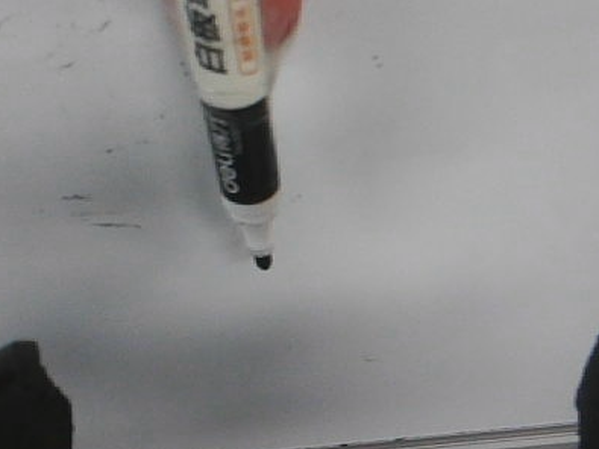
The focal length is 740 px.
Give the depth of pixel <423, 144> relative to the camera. Approximately 19.8 centimetres.
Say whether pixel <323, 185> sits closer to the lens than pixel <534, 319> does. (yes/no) Yes.
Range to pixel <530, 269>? 23.0 centimetres.
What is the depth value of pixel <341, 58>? 18.1 centimetres from the camera.
